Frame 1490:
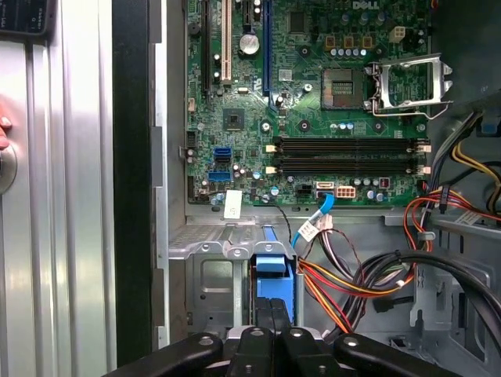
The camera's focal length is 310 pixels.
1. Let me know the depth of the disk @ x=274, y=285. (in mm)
178 mm or so.
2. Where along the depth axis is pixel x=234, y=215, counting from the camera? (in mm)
254 mm from the camera.
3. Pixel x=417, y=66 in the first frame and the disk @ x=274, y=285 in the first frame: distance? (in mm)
roughly 273 mm
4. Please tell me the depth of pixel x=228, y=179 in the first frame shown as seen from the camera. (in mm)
Depth: 309 mm.
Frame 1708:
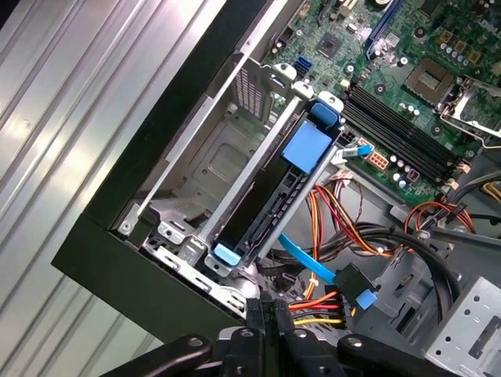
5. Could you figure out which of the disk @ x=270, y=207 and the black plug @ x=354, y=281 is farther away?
Farther: the disk
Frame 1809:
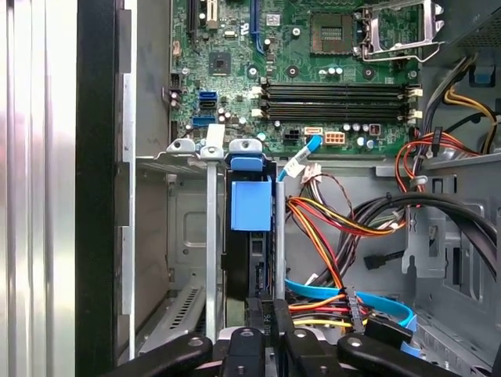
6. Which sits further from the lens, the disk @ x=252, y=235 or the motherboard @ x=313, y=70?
My answer is the motherboard.
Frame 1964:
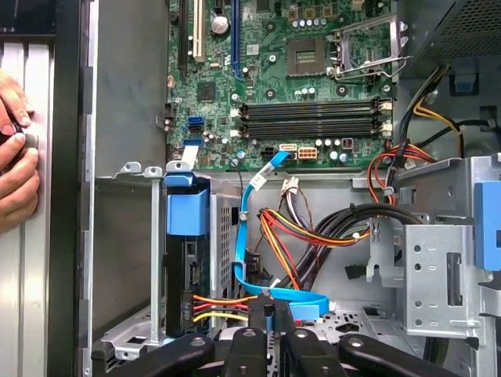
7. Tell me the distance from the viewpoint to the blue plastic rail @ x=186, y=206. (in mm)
Around 199 mm.
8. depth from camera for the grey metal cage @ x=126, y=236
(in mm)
The grey metal cage @ x=126, y=236 sits about 280 mm away.
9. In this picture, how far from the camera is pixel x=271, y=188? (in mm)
341 mm, roughly.
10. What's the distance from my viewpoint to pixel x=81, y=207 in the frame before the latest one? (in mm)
Roughly 148 mm from the viewpoint.
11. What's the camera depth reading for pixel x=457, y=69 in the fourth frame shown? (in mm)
Its depth is about 298 mm.
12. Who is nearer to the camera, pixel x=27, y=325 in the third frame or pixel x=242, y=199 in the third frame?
Pixel x=242, y=199 in the third frame, by the look of it.
